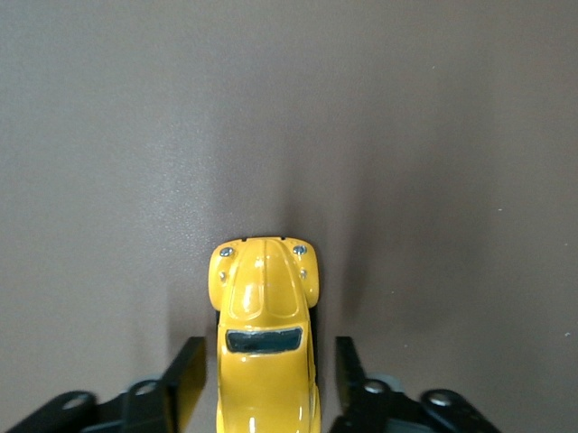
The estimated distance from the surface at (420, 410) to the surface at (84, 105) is 18.1 centimeters.
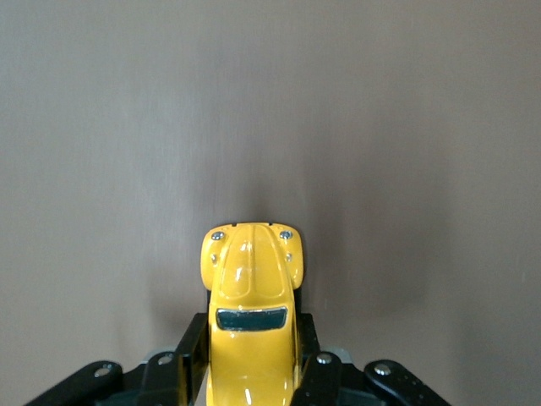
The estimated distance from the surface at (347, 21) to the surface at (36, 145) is 16.5 centimeters.
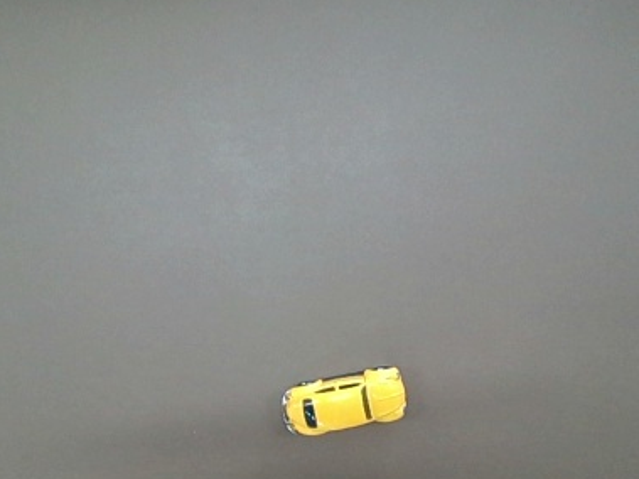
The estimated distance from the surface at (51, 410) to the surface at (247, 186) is 27.0 centimeters.
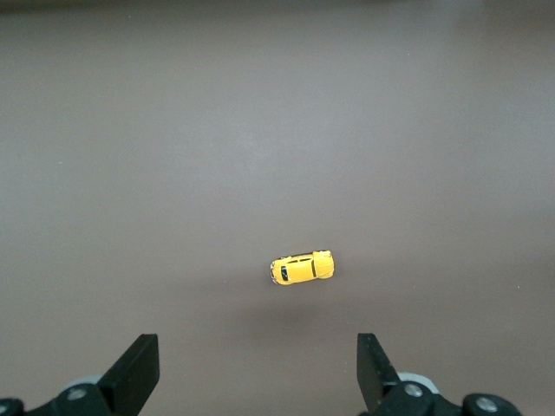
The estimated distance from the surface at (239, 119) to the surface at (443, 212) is 39.6 centimeters.
